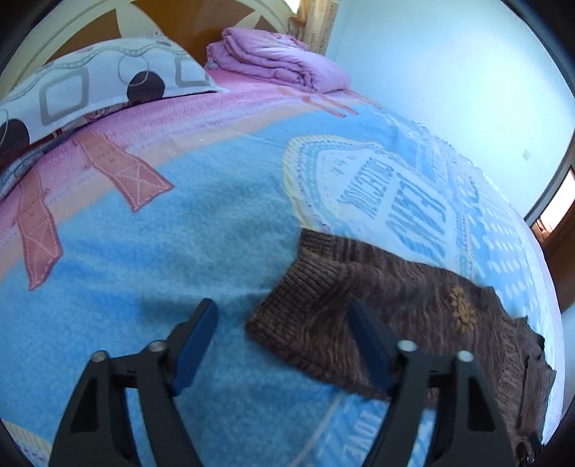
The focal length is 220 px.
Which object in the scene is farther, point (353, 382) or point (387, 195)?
point (387, 195)

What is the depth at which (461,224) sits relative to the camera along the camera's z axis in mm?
262

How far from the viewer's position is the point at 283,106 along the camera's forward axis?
0.360 metres

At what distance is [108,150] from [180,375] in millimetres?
257

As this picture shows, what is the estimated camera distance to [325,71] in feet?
1.828

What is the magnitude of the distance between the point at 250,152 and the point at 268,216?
100mm

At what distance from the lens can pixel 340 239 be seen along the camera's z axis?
0.167 metres

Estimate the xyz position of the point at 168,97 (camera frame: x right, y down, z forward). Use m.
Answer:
(-0.210, -0.273, 0.299)

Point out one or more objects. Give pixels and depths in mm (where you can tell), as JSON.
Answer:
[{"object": "folded pink quilt", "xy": [280, 61], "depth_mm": 515}, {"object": "patterned pillow", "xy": [101, 83]}, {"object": "ribbed cuff", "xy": [298, 313], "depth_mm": 118}]

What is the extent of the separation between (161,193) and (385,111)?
89.6 cm

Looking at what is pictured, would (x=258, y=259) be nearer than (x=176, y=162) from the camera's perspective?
Yes

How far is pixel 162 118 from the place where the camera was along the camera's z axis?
244 mm

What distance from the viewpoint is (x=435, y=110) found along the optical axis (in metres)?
1.244

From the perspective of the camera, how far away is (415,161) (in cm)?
36.5

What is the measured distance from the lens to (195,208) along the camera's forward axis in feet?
0.511

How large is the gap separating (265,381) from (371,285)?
0.090 metres

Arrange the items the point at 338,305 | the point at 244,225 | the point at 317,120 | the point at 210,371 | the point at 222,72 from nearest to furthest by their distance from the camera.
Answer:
the point at 210,371 → the point at 338,305 → the point at 244,225 → the point at 317,120 → the point at 222,72

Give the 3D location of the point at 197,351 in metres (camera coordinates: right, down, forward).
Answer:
(-0.035, 0.044, 0.078)
